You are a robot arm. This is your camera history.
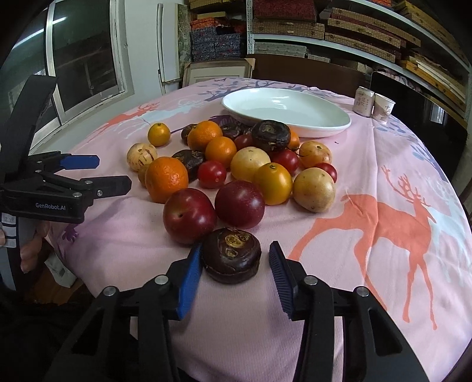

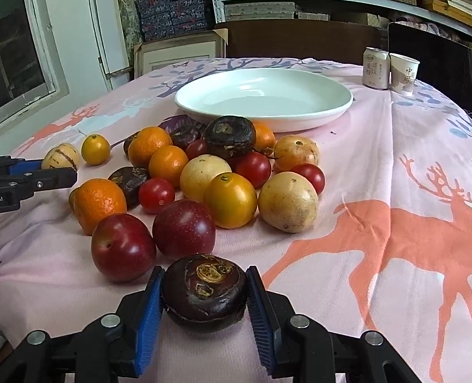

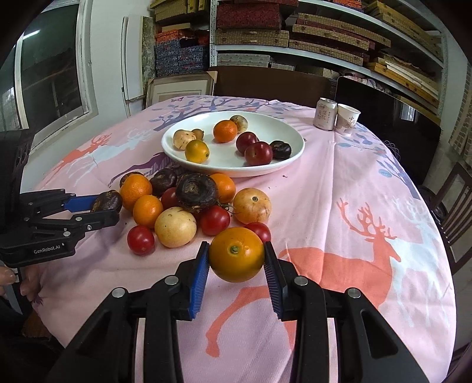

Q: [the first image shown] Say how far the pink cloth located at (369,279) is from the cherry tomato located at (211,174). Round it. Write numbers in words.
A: Seventeen centimetres.
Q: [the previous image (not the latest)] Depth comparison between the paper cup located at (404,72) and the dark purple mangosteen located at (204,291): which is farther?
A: The paper cup.
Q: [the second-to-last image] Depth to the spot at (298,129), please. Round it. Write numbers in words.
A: Twenty-eight centimetres.
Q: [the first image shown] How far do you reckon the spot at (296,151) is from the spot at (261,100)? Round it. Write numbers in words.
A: Twenty-four centimetres.
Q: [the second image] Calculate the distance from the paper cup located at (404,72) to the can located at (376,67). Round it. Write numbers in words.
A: Seven centimetres.
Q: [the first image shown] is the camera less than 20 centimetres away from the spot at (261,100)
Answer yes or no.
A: No.
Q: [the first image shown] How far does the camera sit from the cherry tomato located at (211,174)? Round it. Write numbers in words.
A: Seventeen centimetres.
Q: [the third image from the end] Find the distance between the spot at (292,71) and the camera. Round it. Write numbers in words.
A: One hundred three centimetres.
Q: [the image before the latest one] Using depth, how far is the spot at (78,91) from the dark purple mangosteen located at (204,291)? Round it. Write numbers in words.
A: One hundred fifty-eight centimetres.
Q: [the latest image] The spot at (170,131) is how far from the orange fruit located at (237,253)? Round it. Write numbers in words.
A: Thirty centimetres.
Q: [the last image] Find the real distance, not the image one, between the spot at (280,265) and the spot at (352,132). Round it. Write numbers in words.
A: Fifty-five centimetres.
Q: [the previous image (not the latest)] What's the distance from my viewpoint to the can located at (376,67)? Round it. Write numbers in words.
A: Forty-five centimetres.
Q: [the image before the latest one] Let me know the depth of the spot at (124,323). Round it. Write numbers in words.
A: Seven centimetres.
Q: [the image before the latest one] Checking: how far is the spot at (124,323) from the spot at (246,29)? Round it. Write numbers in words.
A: One hundred forty-eight centimetres.
